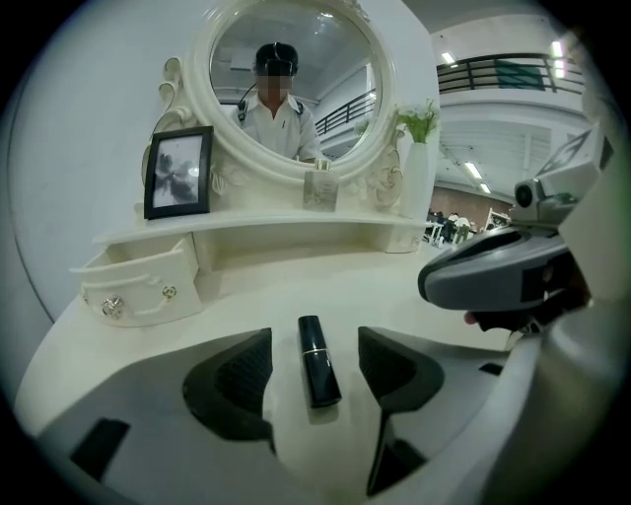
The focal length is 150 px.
[INFO] the spot at (276, 195) camera distance: 302 mm.
[INFO] pixel of the lipstick: (318, 360)
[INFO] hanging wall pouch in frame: False.
